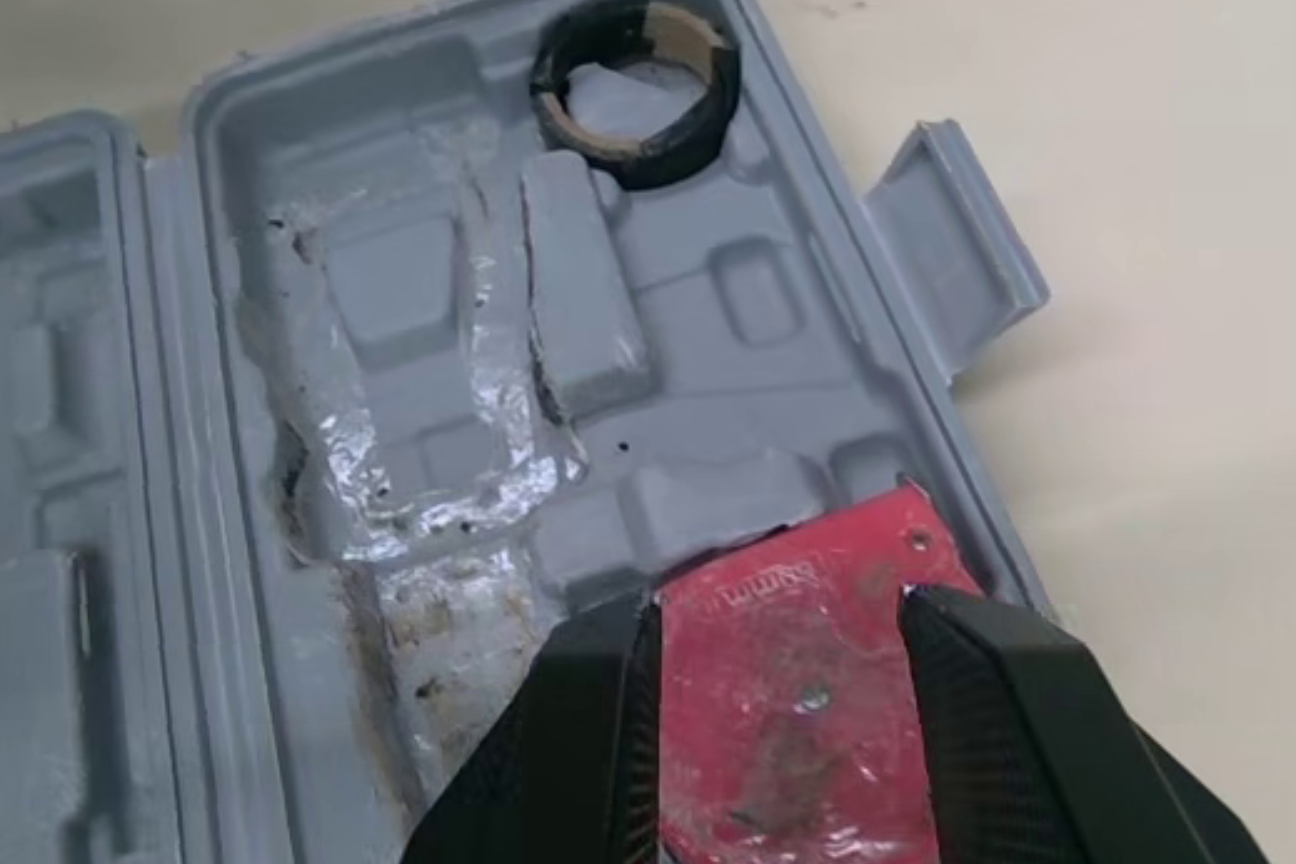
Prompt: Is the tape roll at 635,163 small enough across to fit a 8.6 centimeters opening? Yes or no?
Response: Yes

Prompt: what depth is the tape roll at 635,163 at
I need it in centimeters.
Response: 19.4 centimeters

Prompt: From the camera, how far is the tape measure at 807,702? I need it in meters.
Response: 0.145 meters

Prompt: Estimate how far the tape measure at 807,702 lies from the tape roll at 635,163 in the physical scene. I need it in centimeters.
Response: 11.3 centimeters

